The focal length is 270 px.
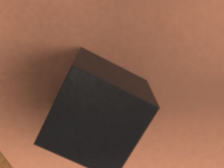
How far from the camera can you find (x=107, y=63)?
0.555 feet

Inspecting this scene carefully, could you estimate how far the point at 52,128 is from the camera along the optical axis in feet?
0.46

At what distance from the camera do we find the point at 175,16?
171 mm

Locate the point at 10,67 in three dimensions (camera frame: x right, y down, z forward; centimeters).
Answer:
(-6.7, -1.1, 17.9)

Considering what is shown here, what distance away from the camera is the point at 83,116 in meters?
0.14

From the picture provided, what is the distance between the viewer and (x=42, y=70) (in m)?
0.18

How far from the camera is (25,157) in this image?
7.87 inches

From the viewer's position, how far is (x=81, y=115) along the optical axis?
0.450 feet

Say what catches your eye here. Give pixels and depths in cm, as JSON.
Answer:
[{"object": "block", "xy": [98, 115], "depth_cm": 13.7}]

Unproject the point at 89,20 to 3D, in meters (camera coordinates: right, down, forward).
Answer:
(-0.014, -0.040, 0.171)

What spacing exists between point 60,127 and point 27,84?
0.189 ft

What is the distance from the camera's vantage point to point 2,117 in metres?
0.19
